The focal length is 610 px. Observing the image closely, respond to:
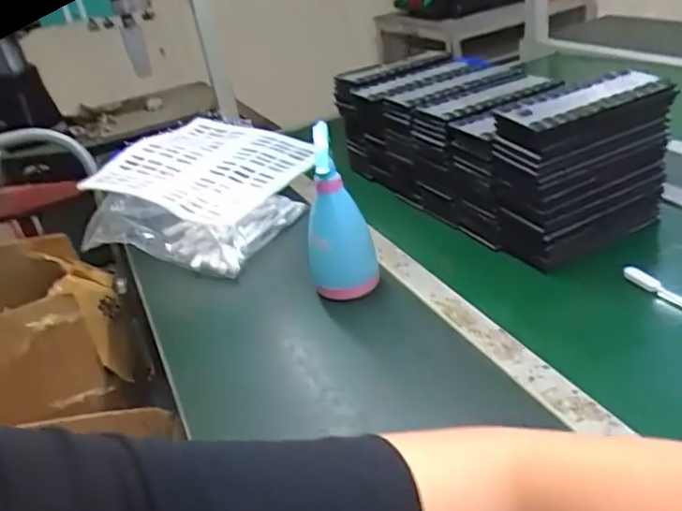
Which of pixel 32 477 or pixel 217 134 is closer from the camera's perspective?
pixel 32 477

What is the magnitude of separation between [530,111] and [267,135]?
0.489 metres

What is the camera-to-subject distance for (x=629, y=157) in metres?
0.701

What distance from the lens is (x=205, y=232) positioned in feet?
2.816

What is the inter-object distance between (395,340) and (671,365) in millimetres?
281

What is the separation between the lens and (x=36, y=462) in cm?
20.1

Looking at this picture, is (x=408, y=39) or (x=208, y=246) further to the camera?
(x=408, y=39)

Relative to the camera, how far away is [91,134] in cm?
149.5

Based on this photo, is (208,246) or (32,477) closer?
(32,477)

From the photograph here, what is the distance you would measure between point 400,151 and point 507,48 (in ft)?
4.983

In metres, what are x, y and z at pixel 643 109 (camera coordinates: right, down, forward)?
(0.343, -0.166, 0.689)

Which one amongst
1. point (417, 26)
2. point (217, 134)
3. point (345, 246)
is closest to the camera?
point (345, 246)

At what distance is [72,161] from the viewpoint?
1397 millimetres

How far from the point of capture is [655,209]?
2.512 ft

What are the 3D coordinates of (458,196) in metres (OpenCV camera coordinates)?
(0.156, -0.079, 0.804)

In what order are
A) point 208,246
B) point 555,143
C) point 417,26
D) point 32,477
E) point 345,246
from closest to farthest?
point 32,477 < point 555,143 < point 345,246 < point 208,246 < point 417,26

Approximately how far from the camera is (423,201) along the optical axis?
0.888 m

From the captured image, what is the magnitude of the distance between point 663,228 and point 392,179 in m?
0.394

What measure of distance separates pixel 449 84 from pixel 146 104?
3.238 ft

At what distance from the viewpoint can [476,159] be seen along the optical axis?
0.753m

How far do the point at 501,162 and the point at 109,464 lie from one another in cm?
60.9

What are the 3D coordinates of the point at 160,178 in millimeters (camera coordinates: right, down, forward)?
(-283, -121, 953)

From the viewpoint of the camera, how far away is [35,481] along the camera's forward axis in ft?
0.642
